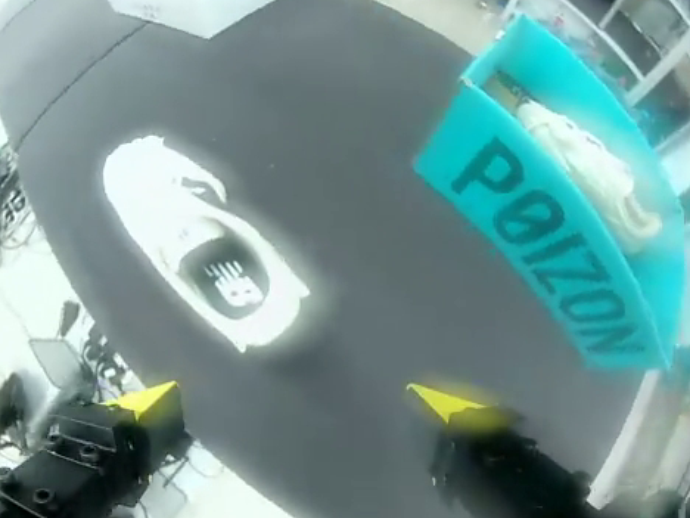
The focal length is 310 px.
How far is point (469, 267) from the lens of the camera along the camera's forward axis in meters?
0.349

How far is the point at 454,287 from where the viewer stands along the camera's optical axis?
0.341m

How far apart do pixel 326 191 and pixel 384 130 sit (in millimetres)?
118

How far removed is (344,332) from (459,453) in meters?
0.251

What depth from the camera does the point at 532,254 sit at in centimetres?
31.1

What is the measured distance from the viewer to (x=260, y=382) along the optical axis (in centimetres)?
29.2

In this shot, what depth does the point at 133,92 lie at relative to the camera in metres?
0.352

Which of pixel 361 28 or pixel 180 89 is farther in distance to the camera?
pixel 361 28

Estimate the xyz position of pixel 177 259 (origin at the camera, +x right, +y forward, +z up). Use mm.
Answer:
(-131, 221, 1)

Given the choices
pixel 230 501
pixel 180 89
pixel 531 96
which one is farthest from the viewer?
pixel 230 501

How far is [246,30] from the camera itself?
40.1cm

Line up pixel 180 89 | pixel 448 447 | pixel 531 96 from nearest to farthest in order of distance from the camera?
1. pixel 448 447
2. pixel 180 89
3. pixel 531 96

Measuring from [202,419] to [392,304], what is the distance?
0.239 m

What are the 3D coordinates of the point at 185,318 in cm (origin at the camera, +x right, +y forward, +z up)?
(-16.8, 29.5, -6.2)

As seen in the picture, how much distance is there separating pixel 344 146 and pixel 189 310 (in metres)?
0.260

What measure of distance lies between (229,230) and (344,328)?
0.499ft

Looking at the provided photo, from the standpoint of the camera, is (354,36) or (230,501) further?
(230,501)

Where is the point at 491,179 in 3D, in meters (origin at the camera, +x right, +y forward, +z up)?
(0.150, 0.283, 0.080)

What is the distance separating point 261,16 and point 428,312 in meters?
0.539

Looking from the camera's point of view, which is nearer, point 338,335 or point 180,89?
point 338,335

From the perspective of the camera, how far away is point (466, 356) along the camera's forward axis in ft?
1.069

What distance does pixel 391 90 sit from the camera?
395 millimetres

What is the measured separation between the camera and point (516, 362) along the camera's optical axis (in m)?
0.332
